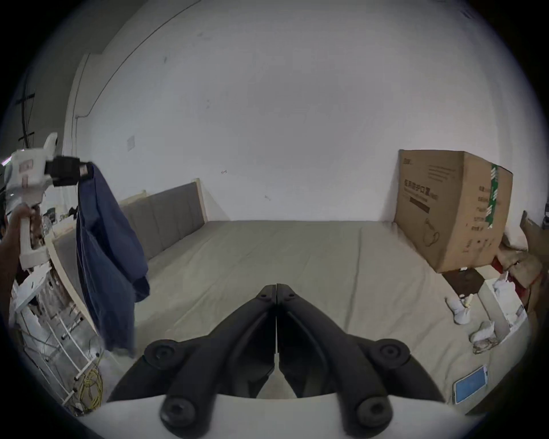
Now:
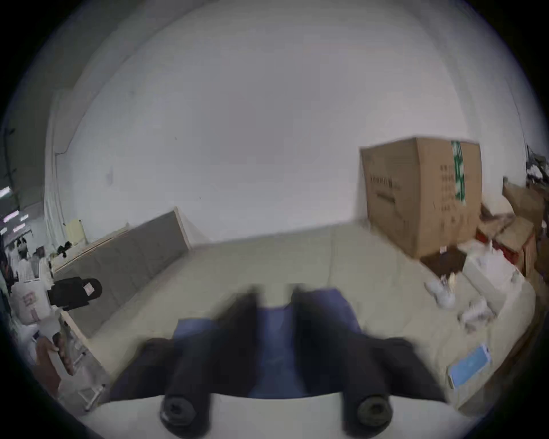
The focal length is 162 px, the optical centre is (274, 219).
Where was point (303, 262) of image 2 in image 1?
[329, 255]
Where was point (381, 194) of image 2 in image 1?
[415, 200]
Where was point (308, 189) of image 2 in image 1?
[341, 180]
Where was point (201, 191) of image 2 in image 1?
[228, 165]
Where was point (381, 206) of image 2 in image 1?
[412, 212]
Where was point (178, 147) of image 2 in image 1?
[209, 117]
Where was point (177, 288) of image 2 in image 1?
[191, 264]
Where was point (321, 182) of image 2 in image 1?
[355, 176]
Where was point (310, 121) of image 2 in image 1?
[353, 111]
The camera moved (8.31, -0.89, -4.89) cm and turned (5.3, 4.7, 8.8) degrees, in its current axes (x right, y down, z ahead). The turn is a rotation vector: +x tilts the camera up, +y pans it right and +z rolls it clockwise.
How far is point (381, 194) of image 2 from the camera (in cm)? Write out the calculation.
Same point in image 1: (415, 200)
Lens distortion: too large to triangulate
Estimated depth ≈ 79.2 cm
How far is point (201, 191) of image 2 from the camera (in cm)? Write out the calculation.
Same point in image 1: (228, 165)
Lens distortion: small
Without the rotation = (228, 165) rotated by (-5.3, -4.7, -8.8) degrees = (208, 188)
Parallax in x = 208 - 201 = 7 px, too small to triangulate
Estimated depth ≈ 120.3 cm
